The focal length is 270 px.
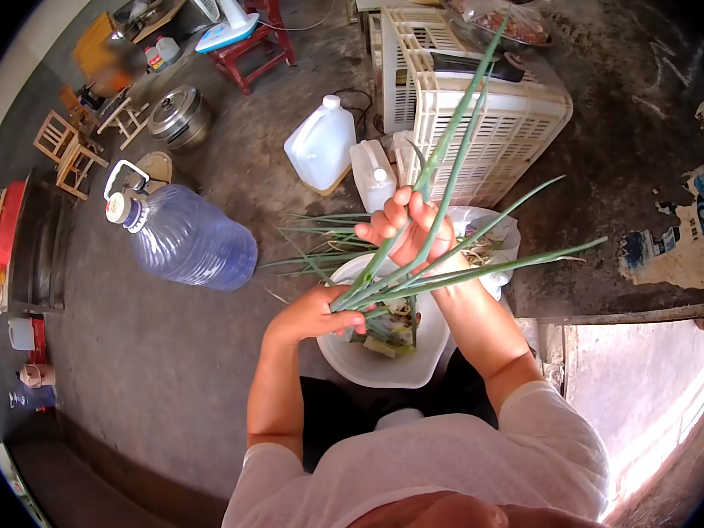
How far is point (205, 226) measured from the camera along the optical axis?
1.776 ft

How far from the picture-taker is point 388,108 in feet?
2.404

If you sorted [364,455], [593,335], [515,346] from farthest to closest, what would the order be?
[593,335], [515,346], [364,455]

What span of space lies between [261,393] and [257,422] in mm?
49

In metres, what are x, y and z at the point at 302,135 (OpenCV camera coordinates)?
(-0.125, -0.324, 0.617)

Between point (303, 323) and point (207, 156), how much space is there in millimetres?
989

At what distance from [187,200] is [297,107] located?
64.4 cm

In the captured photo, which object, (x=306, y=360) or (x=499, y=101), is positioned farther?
(x=306, y=360)

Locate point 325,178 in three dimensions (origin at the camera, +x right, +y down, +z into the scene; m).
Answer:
(-0.074, -0.240, 0.734)

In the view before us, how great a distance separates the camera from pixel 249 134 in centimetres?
94.4

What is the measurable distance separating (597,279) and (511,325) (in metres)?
0.267

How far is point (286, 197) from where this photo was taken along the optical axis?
87.5cm

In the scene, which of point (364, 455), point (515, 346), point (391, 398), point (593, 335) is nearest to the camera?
point (364, 455)

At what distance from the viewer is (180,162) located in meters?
0.974

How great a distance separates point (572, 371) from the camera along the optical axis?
0.664 metres

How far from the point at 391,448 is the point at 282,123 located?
1051mm

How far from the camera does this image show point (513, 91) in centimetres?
31.4

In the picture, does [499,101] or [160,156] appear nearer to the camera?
[499,101]

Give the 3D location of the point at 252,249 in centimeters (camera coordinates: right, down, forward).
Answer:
(-30.5, -4.4, 79.1)

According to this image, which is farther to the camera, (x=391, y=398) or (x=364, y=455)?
(x=391, y=398)

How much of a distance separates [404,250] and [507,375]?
22.1cm

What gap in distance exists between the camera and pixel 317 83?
3.068 ft

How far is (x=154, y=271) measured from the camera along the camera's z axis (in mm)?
490
